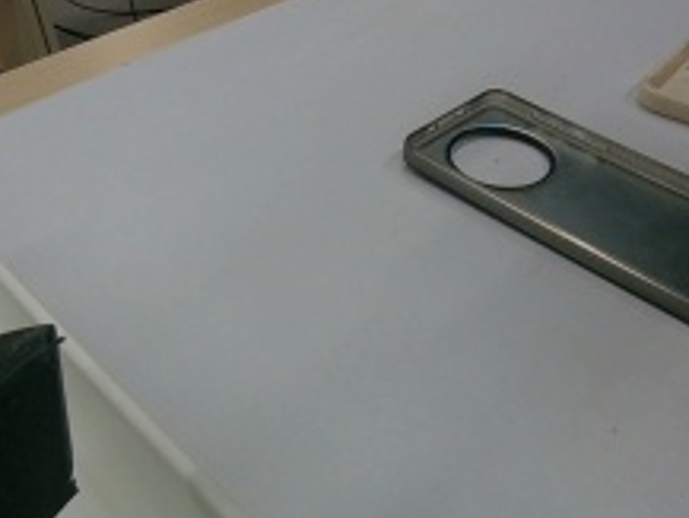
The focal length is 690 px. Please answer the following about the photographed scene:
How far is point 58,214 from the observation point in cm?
32.3

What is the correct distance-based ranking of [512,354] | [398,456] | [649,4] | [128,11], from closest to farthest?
[398,456] < [512,354] < [649,4] < [128,11]

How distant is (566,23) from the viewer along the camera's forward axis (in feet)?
1.564

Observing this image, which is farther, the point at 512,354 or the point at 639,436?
the point at 512,354

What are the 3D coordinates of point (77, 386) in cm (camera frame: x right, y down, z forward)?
(-5.4, 2.6, 13.8)

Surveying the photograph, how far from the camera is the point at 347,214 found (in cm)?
32.3

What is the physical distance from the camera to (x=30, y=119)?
39.1cm

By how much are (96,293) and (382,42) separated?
270 millimetres

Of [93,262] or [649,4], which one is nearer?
[93,262]

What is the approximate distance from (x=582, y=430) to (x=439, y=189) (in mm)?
144

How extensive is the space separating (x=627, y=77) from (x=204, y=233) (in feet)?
0.896

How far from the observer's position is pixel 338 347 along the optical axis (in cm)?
25.9

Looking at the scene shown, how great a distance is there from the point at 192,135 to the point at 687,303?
0.842 feet

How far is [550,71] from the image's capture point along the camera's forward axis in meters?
0.427

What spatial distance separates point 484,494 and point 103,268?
0.182 m

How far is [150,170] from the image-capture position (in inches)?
13.83

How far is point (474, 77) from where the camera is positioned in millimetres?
422

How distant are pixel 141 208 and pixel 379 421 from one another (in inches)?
6.42

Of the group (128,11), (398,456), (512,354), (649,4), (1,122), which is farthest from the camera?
(128,11)

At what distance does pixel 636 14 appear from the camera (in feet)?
1.588

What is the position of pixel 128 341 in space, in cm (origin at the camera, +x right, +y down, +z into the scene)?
(-8.3, 3.2, 26.2)

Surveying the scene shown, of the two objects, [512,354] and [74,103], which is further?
[74,103]

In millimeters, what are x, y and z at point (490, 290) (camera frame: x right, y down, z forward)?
(60, 13, 283)
